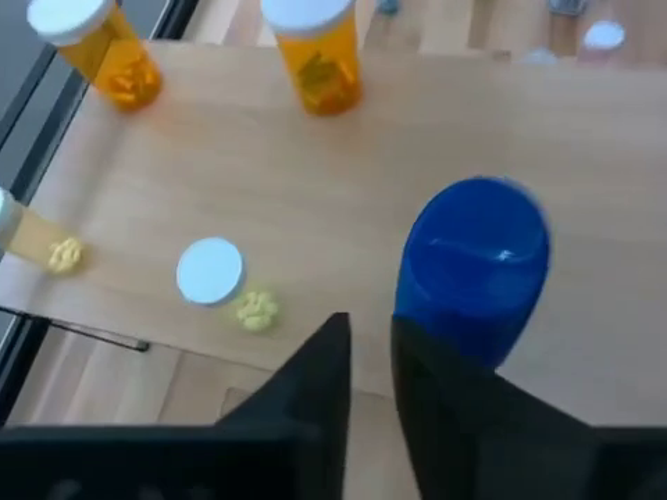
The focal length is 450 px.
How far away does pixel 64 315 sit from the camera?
0.784 feet

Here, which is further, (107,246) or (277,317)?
(107,246)

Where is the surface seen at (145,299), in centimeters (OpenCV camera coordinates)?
(-9.9, 2.6, 23.5)

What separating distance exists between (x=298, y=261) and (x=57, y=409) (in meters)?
0.286

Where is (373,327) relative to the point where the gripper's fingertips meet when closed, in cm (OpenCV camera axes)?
(0.9, 1.6, 10.1)

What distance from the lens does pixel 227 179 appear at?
25.5 cm

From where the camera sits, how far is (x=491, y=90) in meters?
0.249

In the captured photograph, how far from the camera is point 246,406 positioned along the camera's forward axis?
6.3 cm

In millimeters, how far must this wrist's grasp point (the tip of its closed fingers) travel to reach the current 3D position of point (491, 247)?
39

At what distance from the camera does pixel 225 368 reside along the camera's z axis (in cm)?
36.2

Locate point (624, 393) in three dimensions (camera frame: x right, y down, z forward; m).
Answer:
(0.120, 0.059, 0.185)

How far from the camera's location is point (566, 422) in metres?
0.056

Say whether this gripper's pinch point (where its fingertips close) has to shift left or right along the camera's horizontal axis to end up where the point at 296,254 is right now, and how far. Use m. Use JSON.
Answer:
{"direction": "left", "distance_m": 0.028}

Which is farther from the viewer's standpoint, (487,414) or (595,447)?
(487,414)

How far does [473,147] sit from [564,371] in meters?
0.118

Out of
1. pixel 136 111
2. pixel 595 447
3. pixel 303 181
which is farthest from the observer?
pixel 136 111

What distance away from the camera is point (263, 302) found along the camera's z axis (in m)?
0.221

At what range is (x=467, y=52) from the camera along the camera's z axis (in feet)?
1.439

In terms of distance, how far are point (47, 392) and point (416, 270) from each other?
387 millimetres

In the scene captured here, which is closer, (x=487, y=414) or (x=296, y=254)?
(x=487, y=414)

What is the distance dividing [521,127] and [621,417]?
0.479 feet

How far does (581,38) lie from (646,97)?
23.7 cm

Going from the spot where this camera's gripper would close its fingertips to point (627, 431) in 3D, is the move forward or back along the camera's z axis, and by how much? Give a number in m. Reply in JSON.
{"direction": "back", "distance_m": 0.074}

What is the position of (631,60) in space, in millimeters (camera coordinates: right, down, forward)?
(270, -172, 406)

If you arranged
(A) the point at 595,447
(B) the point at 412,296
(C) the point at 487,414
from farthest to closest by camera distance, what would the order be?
(B) the point at 412,296
(C) the point at 487,414
(A) the point at 595,447

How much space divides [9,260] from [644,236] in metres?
0.336

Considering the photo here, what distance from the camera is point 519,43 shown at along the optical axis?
1.420ft
